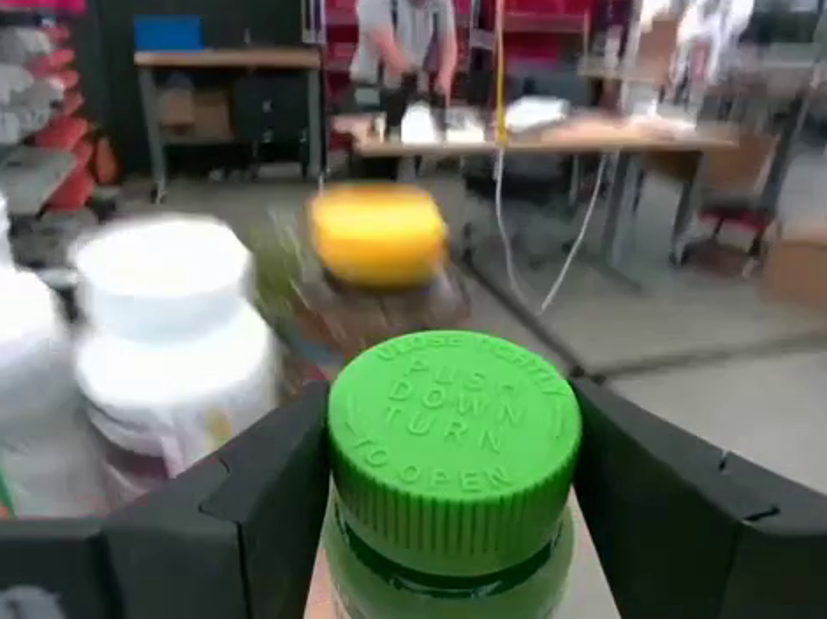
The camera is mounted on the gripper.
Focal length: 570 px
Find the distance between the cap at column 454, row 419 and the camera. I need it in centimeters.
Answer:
Its depth is about 9.3 cm.
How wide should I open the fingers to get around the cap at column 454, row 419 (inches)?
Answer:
I'd say 1.5 in.
